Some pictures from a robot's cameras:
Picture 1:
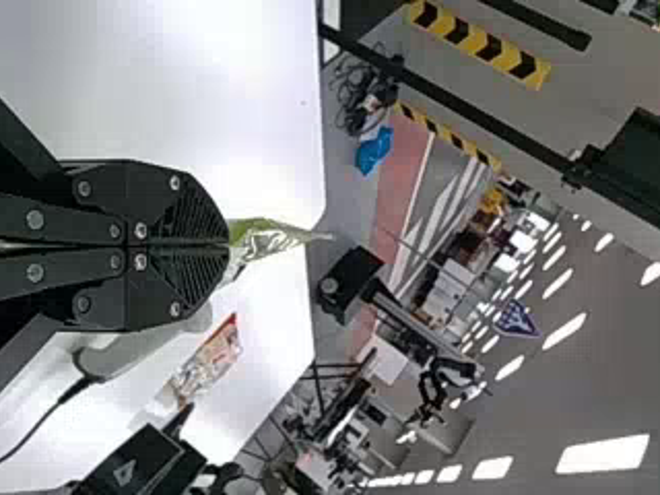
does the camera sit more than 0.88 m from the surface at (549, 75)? Yes.
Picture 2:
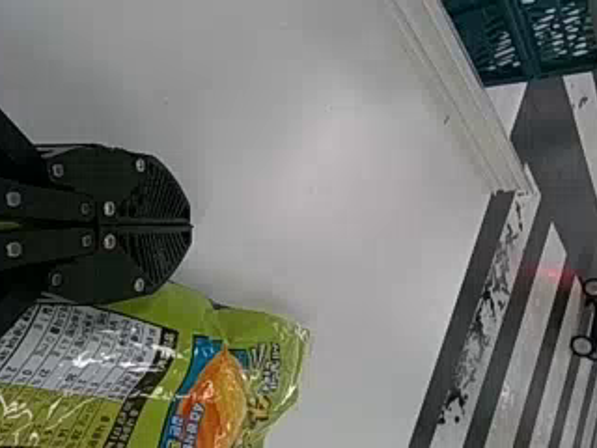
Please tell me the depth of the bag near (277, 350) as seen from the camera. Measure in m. 0.24 m.
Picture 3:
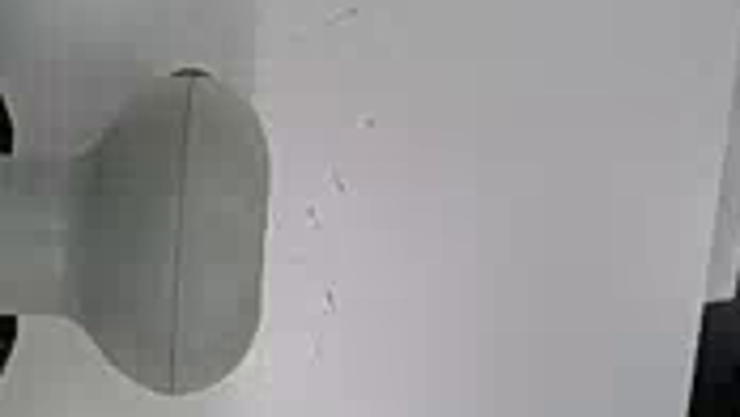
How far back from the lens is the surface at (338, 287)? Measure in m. 0.29 m.
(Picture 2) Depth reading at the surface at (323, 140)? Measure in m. 0.30 m.
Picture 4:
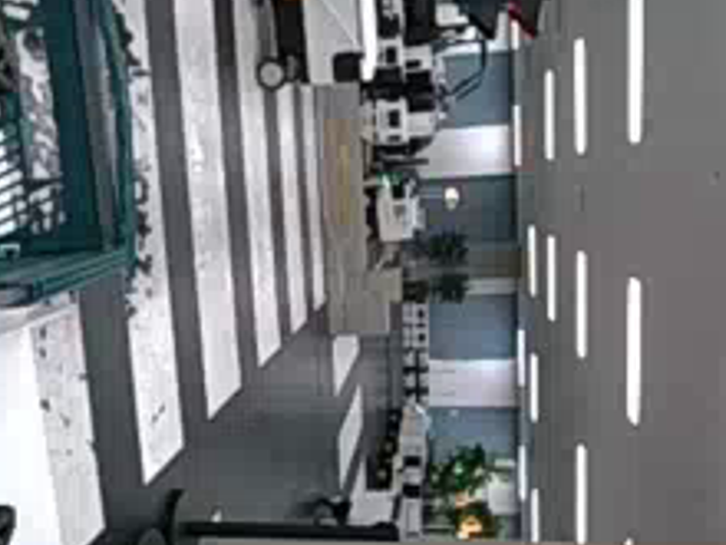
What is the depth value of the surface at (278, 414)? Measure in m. 4.58 m.
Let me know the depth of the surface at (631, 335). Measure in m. 6.35 m.
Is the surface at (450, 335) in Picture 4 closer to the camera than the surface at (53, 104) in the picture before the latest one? No.
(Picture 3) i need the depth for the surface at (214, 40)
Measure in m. 0.25 m.
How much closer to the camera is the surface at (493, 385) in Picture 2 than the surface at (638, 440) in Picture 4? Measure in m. 3.85 m.
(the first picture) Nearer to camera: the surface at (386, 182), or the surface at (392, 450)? The surface at (386, 182).
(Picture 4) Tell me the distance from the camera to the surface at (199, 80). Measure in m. 3.30 m.
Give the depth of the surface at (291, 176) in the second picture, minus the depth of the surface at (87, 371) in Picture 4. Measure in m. -1.84 m.
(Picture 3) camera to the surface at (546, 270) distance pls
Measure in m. 0.36 m.
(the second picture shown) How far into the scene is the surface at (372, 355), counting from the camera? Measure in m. 0.36 m.
